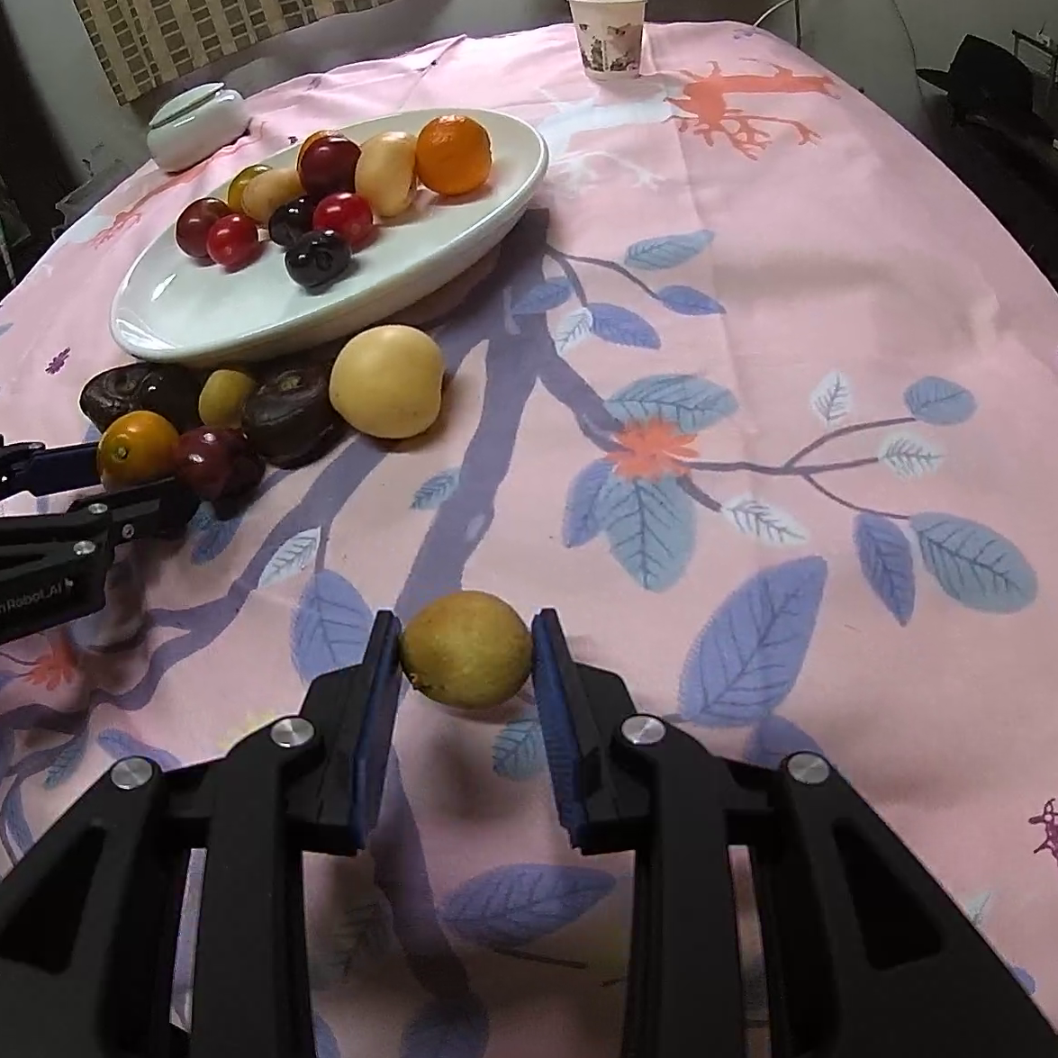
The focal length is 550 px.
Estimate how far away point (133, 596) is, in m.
0.17
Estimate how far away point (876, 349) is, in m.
0.15
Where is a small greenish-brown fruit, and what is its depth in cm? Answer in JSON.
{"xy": [465, 648], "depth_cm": 10.4}
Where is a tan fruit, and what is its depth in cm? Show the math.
Position in the image: (384, 388)
Opposite edges: (381, 438), (392, 325)
Apparent span = √((392 − 381)² + (438 − 325)²) = 114 px
Physical span ≈ 3.7 cm
Depth = focal length × physical span / apparent span = 550 × 3.7 / 114 = 17.9 cm
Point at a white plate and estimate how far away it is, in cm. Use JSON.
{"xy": [174, 307], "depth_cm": 28.0}
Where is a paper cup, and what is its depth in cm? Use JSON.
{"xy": [600, 22], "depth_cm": 33.9}
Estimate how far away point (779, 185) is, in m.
0.23
